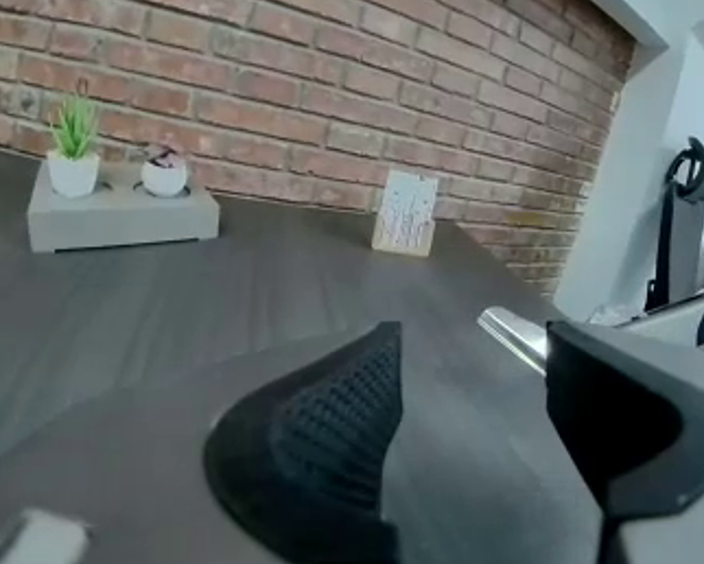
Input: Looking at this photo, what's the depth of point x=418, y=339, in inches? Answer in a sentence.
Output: The distance between the lens and point x=418, y=339 is 15.2 inches.
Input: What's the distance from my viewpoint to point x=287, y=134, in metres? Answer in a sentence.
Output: The z-distance from the camera to point x=287, y=134 is 0.595 metres.
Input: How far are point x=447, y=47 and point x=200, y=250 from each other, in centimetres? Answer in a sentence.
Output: From point x=447, y=47 to point x=200, y=250 it is 58.0 centimetres.
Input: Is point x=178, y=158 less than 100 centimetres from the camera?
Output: yes
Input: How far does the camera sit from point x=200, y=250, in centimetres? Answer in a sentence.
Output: The estimated depth of point x=200, y=250 from the camera is 46.0 centimetres.
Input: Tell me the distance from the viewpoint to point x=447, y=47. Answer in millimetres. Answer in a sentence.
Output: The estimated depth of point x=447, y=47 from the camera is 540 millimetres.
